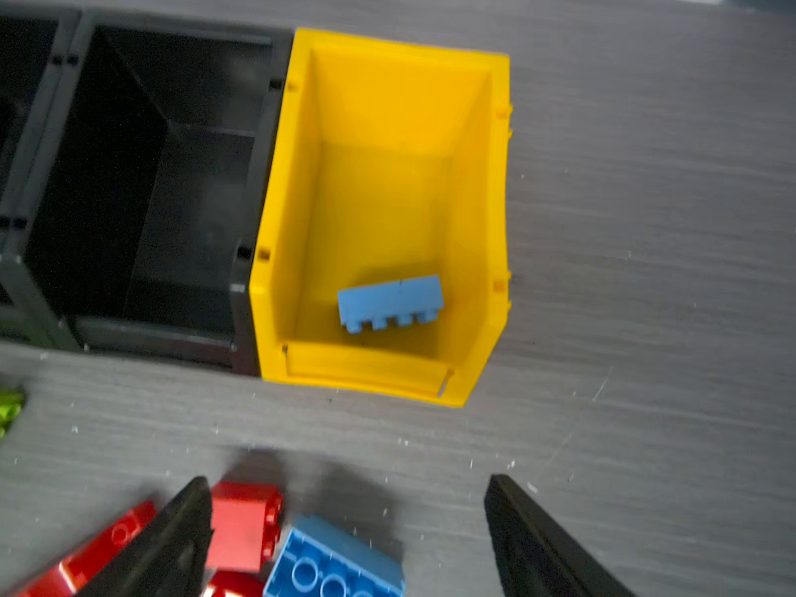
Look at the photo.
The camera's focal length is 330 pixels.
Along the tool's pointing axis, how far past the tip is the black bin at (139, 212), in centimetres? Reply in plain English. Only counting the approach direction, the black bin at (139, 212) is forward of the fingertip plane by 17.5 centimetres.
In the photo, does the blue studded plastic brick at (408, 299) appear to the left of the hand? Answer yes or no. no
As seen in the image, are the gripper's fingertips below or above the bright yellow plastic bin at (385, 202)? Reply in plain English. The gripper's fingertips appear below the bright yellow plastic bin at (385, 202) in the image.
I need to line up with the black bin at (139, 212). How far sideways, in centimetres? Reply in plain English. Seen from the wrist camera, the black bin at (139, 212) is offset from the fingertips by 15.8 centimetres left.
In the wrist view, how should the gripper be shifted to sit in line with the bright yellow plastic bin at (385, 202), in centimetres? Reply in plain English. To face the bright yellow plastic bin at (385, 202) head-on, the hand should translate 1.7 centimetres right and 3.8 centimetres up.
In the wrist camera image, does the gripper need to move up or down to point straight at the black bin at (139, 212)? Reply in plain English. For pointing at the black bin at (139, 212), the required shift in the wrist image is up.
